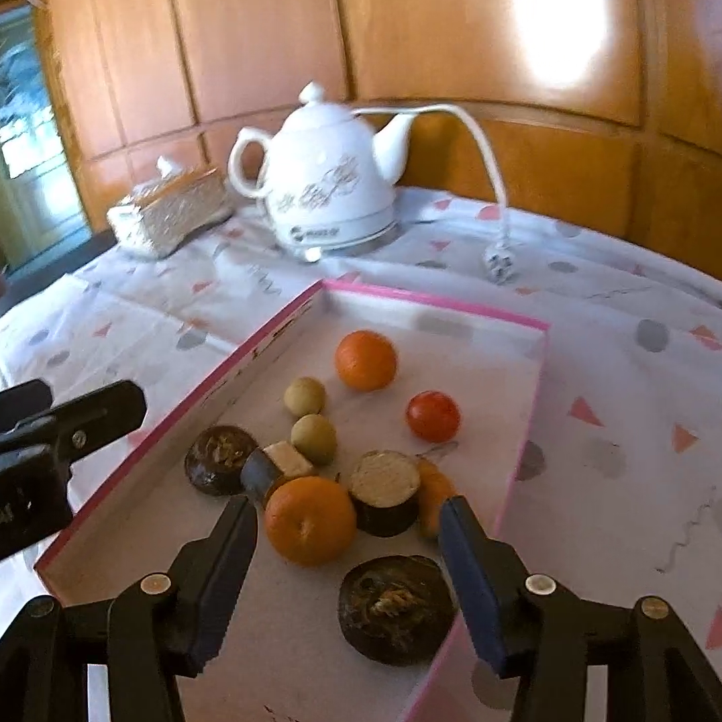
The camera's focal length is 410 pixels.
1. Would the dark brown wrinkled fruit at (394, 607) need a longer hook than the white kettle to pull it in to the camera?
no
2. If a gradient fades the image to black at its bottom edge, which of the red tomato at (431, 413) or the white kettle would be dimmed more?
the red tomato
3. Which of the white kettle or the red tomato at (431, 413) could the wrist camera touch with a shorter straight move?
the red tomato
